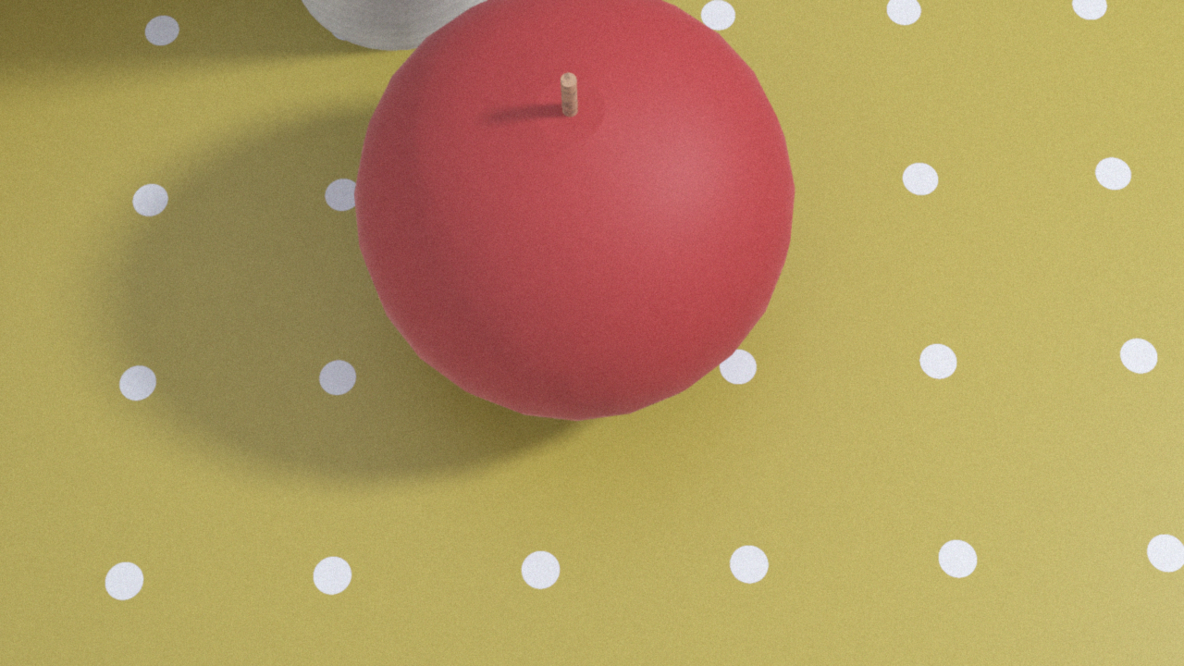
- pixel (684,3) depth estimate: 36.5 centimetres
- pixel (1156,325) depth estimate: 33.9 centimetres
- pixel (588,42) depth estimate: 28.2 centimetres
